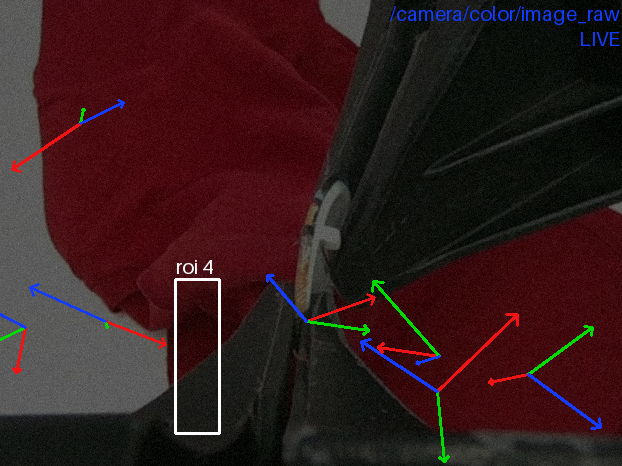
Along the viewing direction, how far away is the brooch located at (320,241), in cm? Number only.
14.5
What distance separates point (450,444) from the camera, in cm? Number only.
3.2
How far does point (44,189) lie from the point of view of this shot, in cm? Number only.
38.4
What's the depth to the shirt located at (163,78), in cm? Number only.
42.3
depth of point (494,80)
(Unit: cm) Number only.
13.7
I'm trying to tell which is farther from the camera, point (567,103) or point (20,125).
point (20,125)
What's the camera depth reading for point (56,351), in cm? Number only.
35.3
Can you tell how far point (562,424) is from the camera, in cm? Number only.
38.1
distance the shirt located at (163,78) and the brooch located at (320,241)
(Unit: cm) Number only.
31.4
